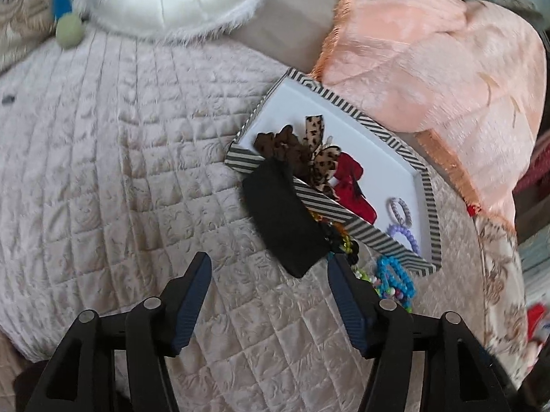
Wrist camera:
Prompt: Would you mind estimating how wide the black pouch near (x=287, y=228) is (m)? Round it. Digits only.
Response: 0.05

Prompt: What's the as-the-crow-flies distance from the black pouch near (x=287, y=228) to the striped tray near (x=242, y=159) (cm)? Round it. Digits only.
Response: 8

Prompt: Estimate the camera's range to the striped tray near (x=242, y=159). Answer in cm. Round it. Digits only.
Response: 23

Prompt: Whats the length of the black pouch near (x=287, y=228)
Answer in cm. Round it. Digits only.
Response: 10

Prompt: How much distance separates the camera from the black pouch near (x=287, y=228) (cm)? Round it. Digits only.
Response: 20

